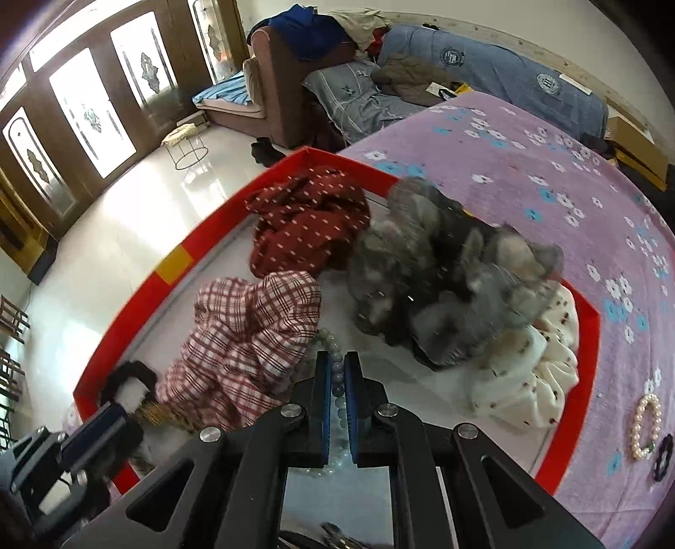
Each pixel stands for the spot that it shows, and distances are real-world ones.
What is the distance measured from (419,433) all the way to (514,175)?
286mm

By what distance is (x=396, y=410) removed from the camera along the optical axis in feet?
0.250

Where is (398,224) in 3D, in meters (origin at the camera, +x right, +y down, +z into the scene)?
(0.032, -0.033, 0.122)

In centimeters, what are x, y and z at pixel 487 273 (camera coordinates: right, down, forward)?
(5.7, -0.7, 8.3)

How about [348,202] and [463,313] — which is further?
[348,202]

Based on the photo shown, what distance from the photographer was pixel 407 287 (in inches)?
4.18

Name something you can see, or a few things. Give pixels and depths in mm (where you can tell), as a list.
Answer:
- plaid scrunchie (249,338): 113 mm
- pale green bead bracelet (337,387)
- pearl bracelet (645,427)
- purple cloth (527,186): 205 mm
- small black tie (664,457)

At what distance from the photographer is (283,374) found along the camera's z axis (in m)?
0.108

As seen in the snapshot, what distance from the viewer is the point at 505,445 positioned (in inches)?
3.97

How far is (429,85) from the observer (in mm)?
1011

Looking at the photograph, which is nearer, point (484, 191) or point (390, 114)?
point (484, 191)

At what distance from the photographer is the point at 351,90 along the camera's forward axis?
43.33 inches

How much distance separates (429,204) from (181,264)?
0.155m

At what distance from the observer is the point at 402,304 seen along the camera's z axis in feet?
0.343

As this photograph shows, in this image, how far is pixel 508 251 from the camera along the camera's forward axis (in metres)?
0.088

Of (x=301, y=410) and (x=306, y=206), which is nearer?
(x=301, y=410)

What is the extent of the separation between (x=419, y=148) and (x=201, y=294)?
249mm

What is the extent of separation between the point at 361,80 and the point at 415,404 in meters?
1.625
